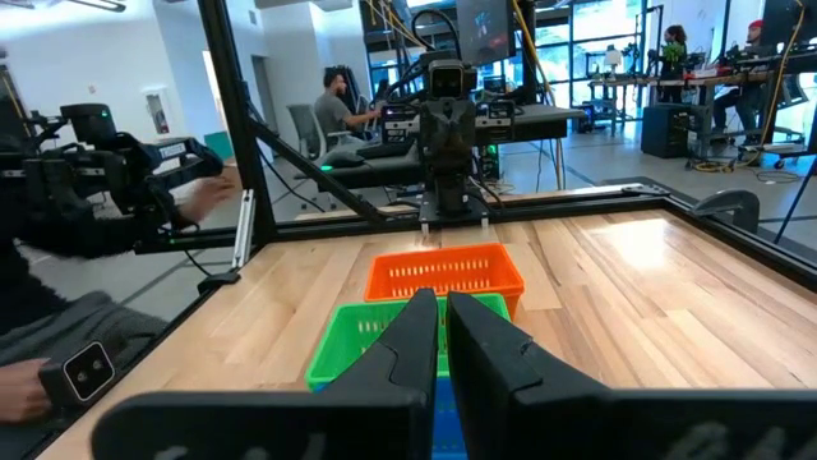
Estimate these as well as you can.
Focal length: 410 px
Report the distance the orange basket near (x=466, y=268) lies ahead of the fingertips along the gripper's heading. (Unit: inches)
13.9
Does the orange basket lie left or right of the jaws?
right
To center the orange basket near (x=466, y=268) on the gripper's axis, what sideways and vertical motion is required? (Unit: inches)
right by 2.4, down by 6.3
